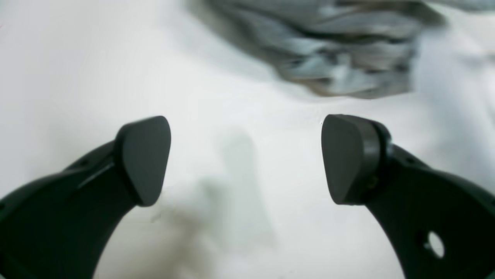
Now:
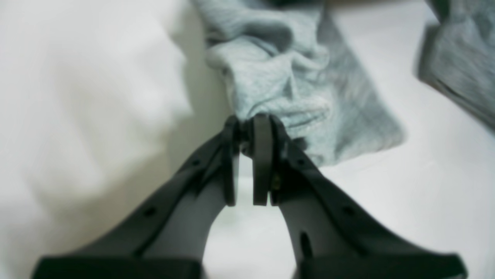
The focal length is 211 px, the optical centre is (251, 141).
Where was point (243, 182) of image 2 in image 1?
[237, 106]
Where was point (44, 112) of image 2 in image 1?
[87, 58]
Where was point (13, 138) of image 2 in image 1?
[60, 75]
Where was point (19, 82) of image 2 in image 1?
[69, 38]
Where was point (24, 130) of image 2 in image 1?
[70, 70]
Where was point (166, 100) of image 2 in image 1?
[183, 51]
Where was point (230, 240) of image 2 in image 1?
[225, 146]
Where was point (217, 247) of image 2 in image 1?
[215, 151]
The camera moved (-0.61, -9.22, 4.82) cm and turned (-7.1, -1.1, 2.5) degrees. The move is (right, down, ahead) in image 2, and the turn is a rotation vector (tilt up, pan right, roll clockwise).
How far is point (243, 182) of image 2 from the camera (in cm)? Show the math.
In image 1: (237, 106)
Lens distortion: small
Corrected for the turn = (237, 106) rotated by (7.1, 1.1, -2.5) degrees = (239, 79)
Parallax in y = 79 - 182 = -103 px
Pixels from centre = 79 - 141 = -62 px
Depth = (focal length · move down - pixels from centre · move ahead) / parallax = (211 · (-9.22) - (-62) · 4.82) / (-103) = (-1945.42 - (-298.84)) / (-103) = -1646.58 / (-103) = 16.0 cm
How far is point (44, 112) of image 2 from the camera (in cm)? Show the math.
In image 1: (87, 58)
Lens distortion: small
Corrected for the turn = (87, 58) rotated by (7.1, 1.1, -2.5) degrees = (80, 35)
Parallax in y = 35 - 112 = -77 px
Pixels from centre = 35 - 141 = -106 px
Depth = (focal length · move down - pixels from centre · move ahead) / parallax = (211 · (-9.22) - (-106) · 4.82) / (-77) = (-1945.42 - (-510.92)) / (-77) = -1434.5 / (-77) = 18.6 cm
